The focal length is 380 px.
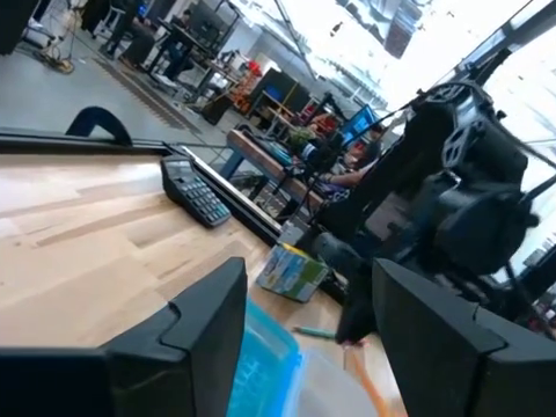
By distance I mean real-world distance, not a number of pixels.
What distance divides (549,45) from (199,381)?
441.2cm

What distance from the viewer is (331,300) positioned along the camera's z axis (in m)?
0.749

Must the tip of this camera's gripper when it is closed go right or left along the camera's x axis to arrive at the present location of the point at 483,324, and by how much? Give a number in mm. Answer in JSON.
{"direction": "right", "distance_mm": 26}

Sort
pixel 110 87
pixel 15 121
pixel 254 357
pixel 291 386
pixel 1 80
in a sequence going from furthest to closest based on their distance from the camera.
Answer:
1. pixel 110 87
2. pixel 1 80
3. pixel 15 121
4. pixel 254 357
5. pixel 291 386

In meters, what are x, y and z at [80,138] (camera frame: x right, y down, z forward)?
(-0.296, -0.105, 0.562)

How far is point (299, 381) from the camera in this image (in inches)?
15.30

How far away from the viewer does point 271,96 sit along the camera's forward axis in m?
4.670

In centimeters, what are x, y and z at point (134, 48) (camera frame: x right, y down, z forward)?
(-178.8, -200.6, 469.8)

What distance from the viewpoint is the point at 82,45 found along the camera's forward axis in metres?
4.640

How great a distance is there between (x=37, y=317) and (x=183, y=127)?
437.2 cm

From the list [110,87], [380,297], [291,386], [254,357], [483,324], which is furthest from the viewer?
[110,87]

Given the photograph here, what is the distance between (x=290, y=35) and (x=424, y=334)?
519.4 centimetres

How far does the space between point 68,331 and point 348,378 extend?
1.011ft

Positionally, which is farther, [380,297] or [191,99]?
[191,99]

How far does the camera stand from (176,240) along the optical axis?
0.533 m

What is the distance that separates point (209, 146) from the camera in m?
4.361

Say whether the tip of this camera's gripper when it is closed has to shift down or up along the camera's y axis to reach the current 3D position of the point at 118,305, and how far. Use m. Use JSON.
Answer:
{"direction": "down", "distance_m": 0.071}

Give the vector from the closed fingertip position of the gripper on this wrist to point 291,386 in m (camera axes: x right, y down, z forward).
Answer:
(0.002, 0.159, 0.266)

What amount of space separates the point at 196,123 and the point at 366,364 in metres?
4.493

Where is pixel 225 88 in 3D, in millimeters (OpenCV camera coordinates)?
(-685, -1558, 4895)

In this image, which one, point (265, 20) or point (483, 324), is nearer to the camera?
point (483, 324)

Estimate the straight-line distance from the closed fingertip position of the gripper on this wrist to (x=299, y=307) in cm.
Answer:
52.7

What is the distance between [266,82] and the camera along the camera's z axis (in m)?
4.671

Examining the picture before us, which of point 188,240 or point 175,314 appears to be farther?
point 188,240

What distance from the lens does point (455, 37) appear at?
4254mm

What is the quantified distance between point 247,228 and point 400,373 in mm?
696

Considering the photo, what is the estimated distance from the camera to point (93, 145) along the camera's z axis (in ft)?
1.896
